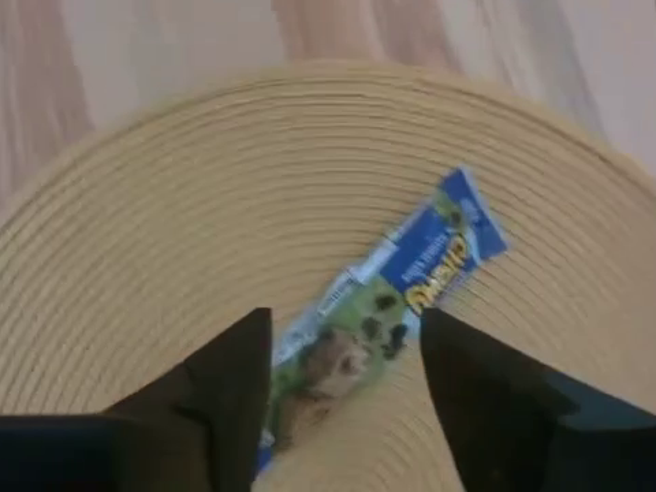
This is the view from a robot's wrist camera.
1. What is the distance between the camera and the spot at (347,395)? Measure in cm. Leave out the unit.
16.9
2. Looking at this photo, what's the depth of the spot at (120,304)? Measure in cm. Leave out the unit.
17.2
3. What depth does the camera see the spot at (125,47) at? Measure in cm. Leave out the unit.
19.2
